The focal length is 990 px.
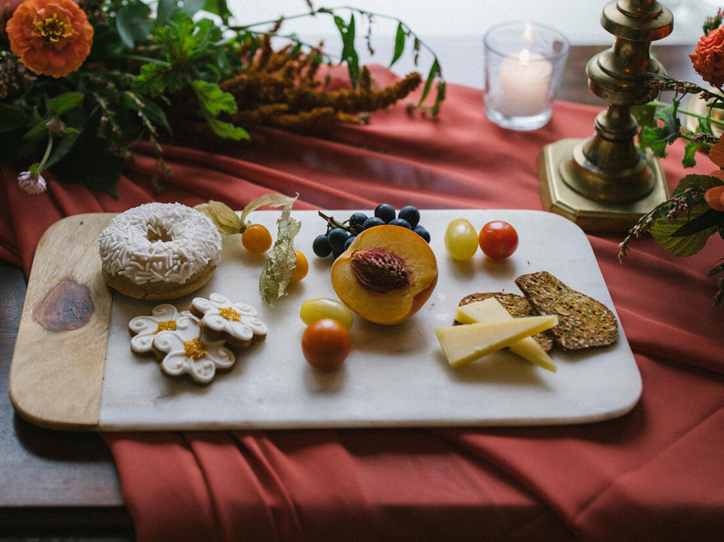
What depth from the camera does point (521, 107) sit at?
4.02 feet

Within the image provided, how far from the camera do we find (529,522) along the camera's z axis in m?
0.81

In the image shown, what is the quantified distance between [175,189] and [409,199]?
0.27 meters

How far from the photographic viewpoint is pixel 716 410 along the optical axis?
0.89m

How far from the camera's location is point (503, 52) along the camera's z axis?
122 centimetres

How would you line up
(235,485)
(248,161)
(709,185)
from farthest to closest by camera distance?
(248,161)
(709,185)
(235,485)

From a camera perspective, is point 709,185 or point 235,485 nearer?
point 235,485

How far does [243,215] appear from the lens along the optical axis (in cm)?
102

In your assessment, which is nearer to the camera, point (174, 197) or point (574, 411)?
point (574, 411)

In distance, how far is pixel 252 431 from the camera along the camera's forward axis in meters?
0.83

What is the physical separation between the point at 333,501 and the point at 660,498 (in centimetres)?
26

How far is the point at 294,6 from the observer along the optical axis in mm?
1579

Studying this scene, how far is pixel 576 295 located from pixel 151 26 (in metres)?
0.58

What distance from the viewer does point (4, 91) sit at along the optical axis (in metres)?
1.01

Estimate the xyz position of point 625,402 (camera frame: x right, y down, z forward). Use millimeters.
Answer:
(221, 110, 868)

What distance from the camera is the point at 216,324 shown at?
0.87 metres

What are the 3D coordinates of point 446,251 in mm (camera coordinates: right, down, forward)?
(85, -20, 1016)

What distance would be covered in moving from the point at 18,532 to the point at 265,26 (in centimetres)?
91

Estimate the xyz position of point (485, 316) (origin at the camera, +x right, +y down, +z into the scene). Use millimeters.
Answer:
(110, 41, 909)

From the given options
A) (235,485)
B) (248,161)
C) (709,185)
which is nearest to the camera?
(235,485)

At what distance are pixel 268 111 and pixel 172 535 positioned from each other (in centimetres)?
55

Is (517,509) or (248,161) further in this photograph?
(248,161)

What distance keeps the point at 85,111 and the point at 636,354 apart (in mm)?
644
